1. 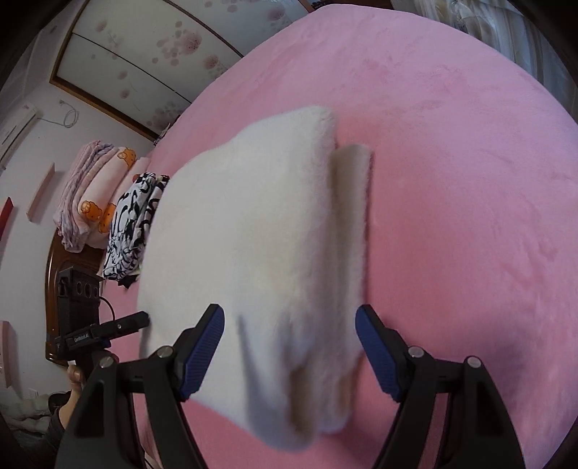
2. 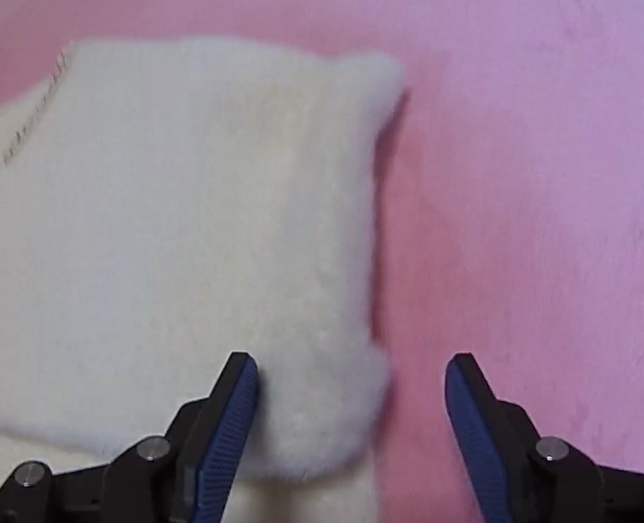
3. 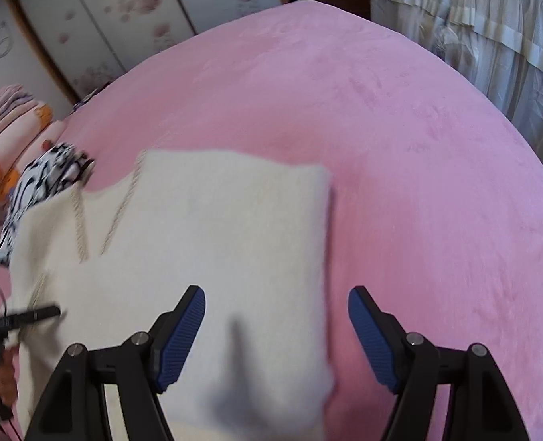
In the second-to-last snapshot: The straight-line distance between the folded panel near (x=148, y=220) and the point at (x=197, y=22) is twenty centimetres.
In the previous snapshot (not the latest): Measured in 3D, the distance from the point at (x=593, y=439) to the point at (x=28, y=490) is sixteen centimetres.
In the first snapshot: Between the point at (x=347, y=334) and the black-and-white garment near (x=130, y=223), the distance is fifty-two centimetres.
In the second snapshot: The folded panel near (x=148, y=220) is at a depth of nineteen centimetres.
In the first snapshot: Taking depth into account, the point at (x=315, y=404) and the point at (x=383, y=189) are fifteen centimetres apart.
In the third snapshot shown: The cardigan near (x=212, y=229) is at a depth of twenty-one centimetres.
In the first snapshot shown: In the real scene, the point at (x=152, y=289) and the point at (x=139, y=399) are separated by thirty centimetres, point to point.
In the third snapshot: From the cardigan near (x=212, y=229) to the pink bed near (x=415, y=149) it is twenty centimetres.
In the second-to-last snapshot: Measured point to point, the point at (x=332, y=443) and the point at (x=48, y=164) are twenty-three centimetres apart.
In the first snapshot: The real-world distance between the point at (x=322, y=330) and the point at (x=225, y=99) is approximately seventy-four centimetres.
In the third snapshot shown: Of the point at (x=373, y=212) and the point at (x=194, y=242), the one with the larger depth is the point at (x=194, y=242).
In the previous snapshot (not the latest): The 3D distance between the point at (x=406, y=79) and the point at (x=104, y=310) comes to eighteen centimetres.
